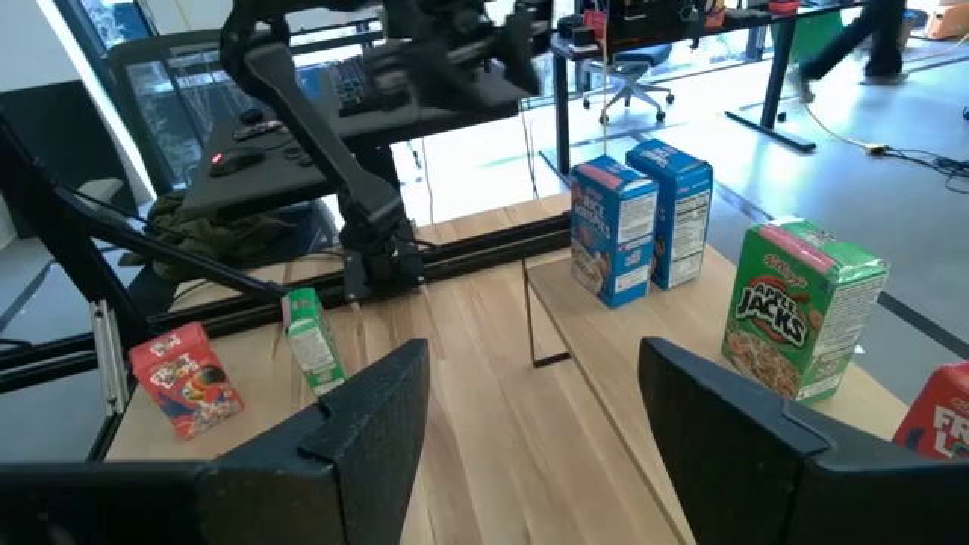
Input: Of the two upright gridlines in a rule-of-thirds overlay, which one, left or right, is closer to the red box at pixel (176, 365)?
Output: Left
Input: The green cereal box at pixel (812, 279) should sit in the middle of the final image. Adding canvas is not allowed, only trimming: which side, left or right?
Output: Left
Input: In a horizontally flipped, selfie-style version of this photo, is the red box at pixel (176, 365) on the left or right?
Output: Right
